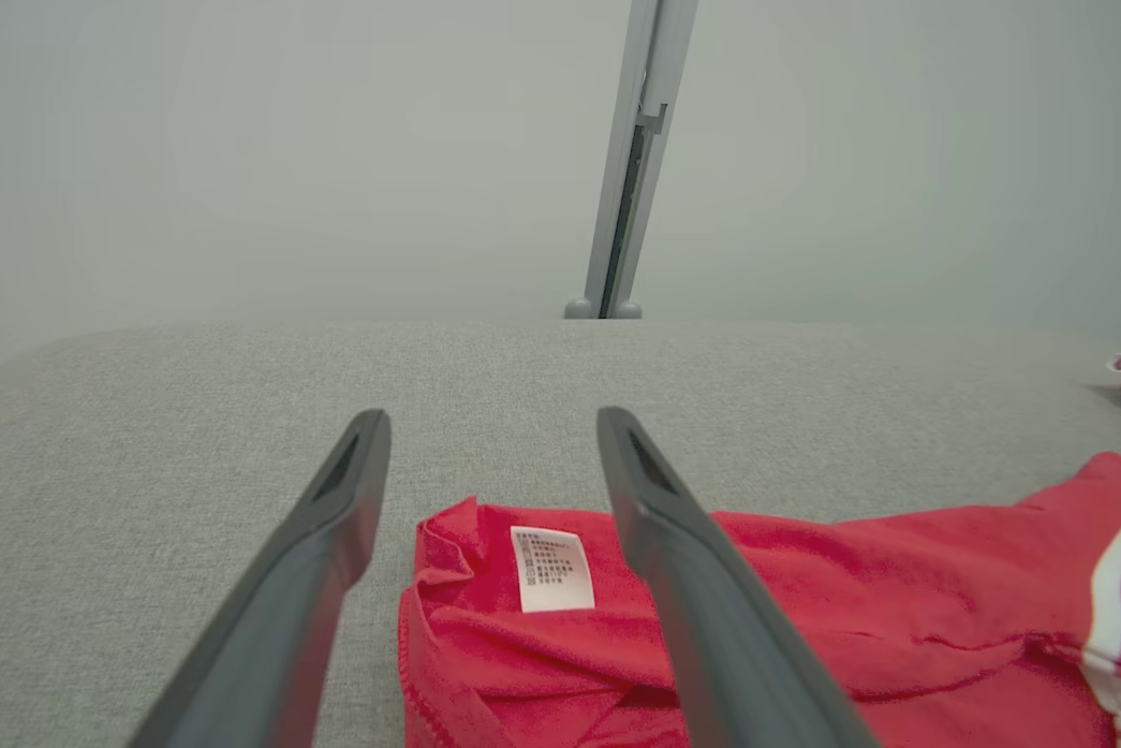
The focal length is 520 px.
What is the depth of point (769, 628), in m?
0.061
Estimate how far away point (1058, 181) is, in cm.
73.1
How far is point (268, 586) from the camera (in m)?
0.067
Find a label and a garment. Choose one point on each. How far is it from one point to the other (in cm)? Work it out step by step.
Label: pixel (554, 580), depth ≈ 18.9 cm
Garment: pixel (954, 606), depth ≈ 19.9 cm
Offset in the image plane ≈ 16.0 cm
Depth offset = 19.9 - 18.9 = 1.0 cm
Distance = sqrt(offset in the image plane^2 + depth offset^2) = sqrt(16.0^2 + 1.0^2) = 16.0 cm
